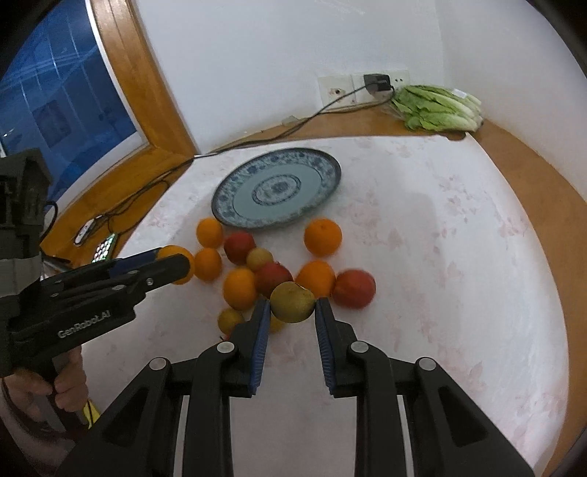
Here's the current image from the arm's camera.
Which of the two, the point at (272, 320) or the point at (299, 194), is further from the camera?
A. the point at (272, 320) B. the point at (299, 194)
B
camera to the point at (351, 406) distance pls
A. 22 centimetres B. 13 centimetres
B
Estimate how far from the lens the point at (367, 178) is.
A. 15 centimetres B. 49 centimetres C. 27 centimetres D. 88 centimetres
C
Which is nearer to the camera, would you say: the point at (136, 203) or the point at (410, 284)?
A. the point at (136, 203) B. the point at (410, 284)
B
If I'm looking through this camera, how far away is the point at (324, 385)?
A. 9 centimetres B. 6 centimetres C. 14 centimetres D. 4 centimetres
C
